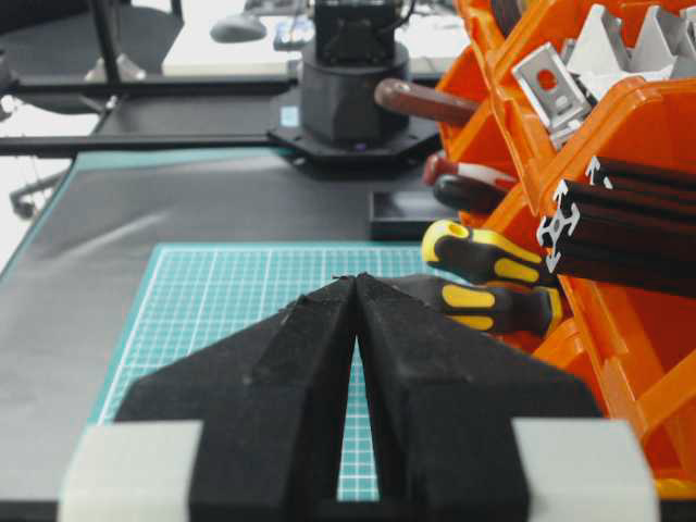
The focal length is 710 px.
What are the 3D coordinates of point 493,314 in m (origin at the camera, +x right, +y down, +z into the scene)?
(0.063, 0.018, 0.297)

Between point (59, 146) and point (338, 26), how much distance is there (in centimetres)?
31.6

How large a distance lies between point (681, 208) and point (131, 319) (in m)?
0.455

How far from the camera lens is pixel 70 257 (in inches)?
24.43

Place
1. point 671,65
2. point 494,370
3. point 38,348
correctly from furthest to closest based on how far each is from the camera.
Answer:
point 38,348
point 671,65
point 494,370

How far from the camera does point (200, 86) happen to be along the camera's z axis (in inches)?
33.97

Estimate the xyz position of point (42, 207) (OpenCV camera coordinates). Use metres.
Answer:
(-0.290, -0.062, 0.682)

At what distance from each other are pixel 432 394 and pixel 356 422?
15.41 inches

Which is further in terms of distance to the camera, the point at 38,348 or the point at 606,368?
the point at 38,348

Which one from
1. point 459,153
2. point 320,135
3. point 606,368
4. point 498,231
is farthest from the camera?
point 320,135

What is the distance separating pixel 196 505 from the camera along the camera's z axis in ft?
0.224

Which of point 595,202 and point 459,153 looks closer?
point 595,202

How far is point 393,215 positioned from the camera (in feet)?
2.100

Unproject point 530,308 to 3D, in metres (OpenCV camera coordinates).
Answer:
(0.081, 0.016, 0.307)

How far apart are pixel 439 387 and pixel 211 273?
1.751 feet

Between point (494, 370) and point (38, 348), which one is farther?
point (38, 348)

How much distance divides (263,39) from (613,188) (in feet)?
3.265

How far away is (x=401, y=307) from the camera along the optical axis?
0.403ft

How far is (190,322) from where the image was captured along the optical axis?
1.831ft

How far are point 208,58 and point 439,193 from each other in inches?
30.18

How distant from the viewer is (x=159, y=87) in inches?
33.82

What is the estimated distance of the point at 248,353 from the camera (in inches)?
3.90

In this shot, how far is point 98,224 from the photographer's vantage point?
658mm
